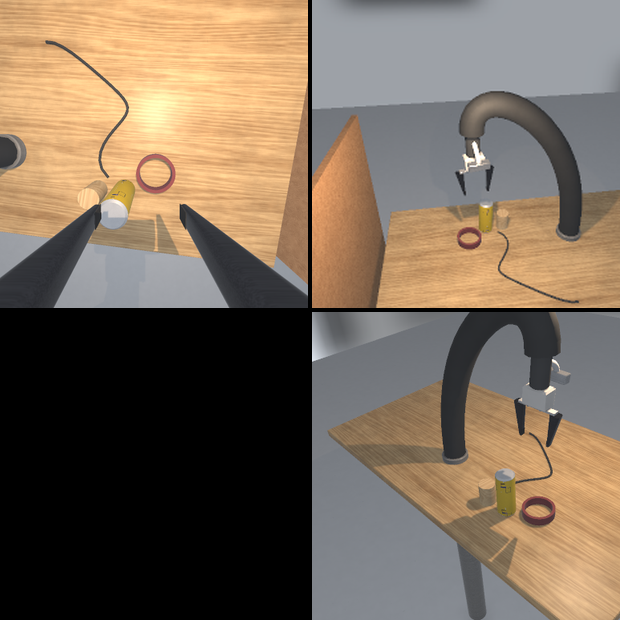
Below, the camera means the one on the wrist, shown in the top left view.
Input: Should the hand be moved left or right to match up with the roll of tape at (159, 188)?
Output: Right
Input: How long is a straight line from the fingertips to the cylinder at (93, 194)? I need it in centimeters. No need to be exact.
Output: 20 cm
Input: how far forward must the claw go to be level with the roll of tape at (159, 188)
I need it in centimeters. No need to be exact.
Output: 21 cm
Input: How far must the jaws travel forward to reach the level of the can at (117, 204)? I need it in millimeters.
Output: 98 mm
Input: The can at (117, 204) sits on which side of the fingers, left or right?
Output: Left
